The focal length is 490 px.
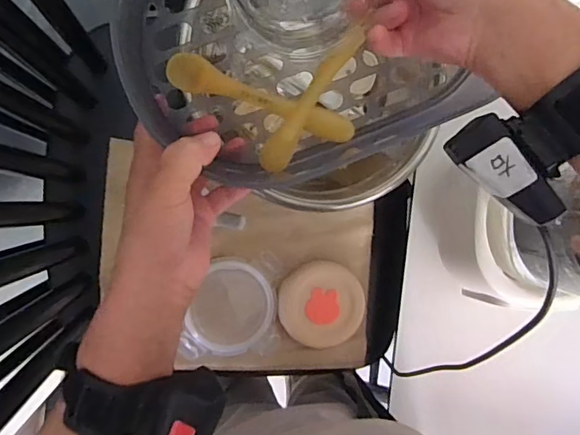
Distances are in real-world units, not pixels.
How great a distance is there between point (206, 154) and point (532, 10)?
0.189m

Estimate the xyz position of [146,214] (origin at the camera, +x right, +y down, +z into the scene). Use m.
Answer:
(-0.080, -0.002, 0.271)

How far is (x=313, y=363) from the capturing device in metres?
0.578

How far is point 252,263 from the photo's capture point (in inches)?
22.39

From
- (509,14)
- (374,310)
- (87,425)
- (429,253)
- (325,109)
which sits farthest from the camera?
(374,310)

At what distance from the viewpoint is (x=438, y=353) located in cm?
54.9

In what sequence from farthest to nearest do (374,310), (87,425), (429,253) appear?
(374,310) > (429,253) > (87,425)

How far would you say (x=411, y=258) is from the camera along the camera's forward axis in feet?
1.861

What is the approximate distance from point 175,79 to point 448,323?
401 mm

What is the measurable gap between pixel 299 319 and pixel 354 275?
0.090m

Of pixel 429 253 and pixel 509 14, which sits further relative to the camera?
pixel 429 253

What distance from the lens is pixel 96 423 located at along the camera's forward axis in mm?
282

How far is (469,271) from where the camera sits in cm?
54.0

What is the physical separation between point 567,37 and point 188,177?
0.211m

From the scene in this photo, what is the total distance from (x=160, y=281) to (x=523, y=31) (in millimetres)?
240

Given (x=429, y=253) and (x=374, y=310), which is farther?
(x=374, y=310)

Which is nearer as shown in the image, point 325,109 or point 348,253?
point 325,109

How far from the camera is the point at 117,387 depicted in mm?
281

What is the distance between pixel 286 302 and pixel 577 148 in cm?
37.4

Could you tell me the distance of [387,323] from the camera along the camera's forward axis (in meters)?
0.618

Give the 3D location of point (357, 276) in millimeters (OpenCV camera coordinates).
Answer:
(83, 72, 596)

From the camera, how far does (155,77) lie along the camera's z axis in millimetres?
337

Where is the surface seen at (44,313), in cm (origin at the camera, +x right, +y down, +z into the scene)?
(-21.3, 8.3, 42.1)
